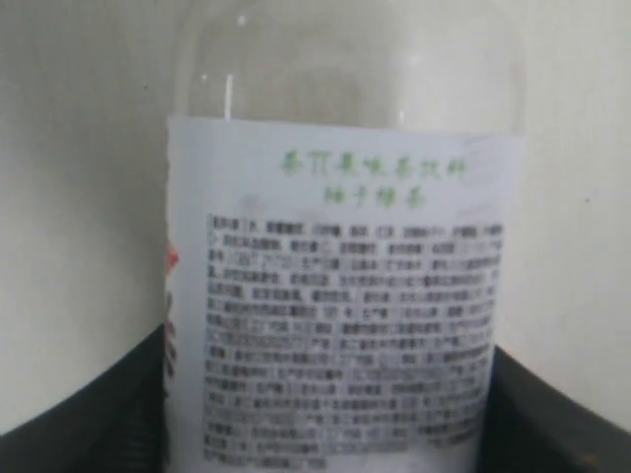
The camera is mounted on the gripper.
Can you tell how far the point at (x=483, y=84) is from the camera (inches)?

About 5 in from the camera.

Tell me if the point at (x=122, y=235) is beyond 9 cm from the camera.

Yes.

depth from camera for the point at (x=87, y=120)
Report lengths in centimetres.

Approximately 13 cm.

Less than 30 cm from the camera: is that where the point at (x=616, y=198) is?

Yes.

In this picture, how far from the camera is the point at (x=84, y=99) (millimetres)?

Roughly 129 mm from the viewpoint.

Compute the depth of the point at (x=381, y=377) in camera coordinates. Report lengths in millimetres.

Depth: 77 mm.

